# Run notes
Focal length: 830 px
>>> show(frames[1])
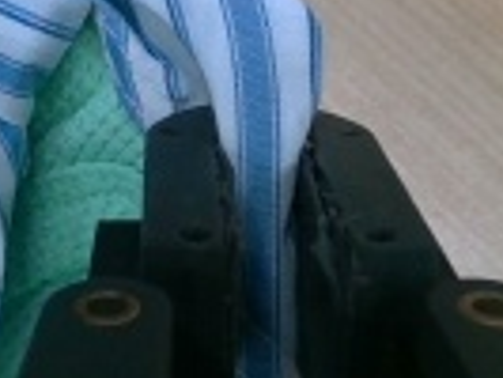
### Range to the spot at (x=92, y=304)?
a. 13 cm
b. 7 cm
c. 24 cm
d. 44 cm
b

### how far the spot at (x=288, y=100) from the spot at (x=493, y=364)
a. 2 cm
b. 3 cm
b

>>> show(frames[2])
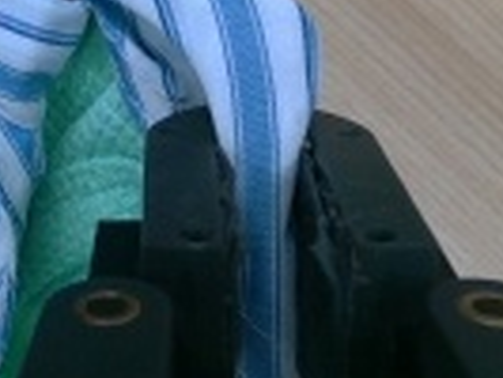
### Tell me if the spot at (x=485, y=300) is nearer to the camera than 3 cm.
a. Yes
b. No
b

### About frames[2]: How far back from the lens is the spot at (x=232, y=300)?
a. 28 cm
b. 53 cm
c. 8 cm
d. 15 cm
c

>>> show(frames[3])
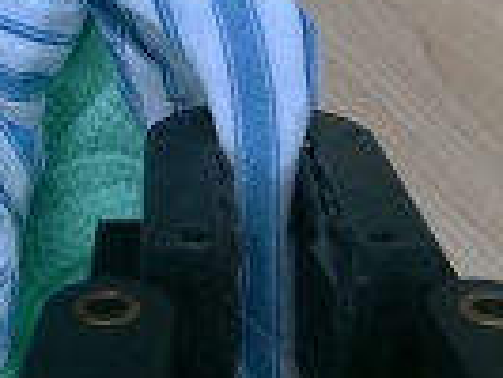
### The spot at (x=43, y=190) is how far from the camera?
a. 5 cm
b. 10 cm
b

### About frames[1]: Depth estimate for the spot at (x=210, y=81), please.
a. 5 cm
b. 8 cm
b

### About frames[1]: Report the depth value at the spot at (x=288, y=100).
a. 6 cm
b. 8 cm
b

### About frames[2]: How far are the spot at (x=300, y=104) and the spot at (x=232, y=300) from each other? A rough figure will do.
2 cm

